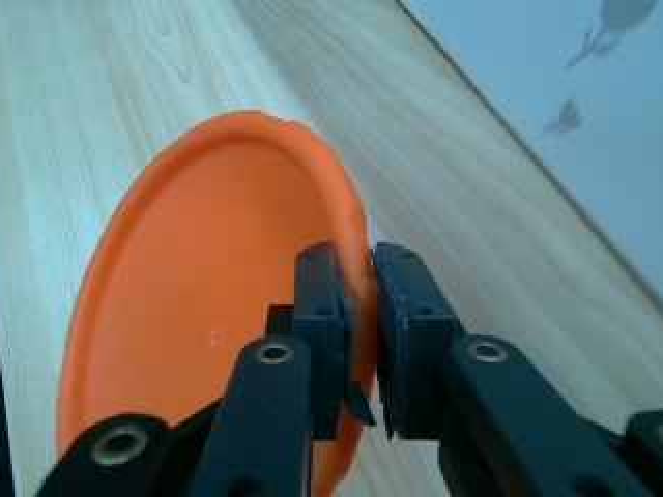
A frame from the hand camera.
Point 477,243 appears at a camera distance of 8 inches.
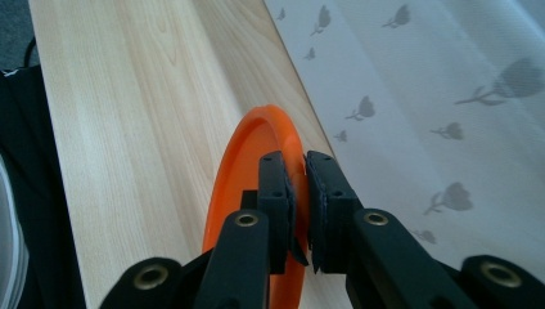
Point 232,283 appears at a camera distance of 2 inches.
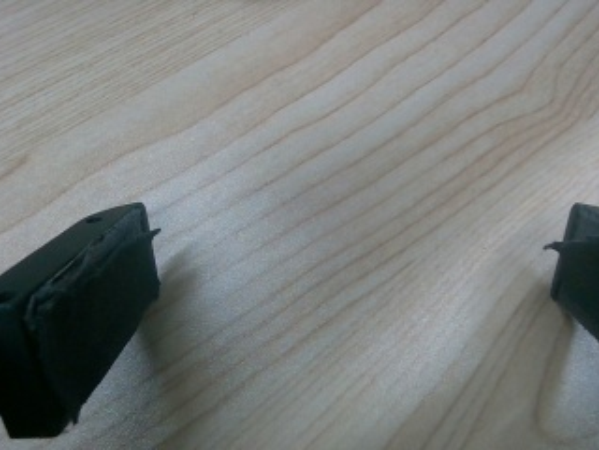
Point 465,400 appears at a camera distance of 4 inches.
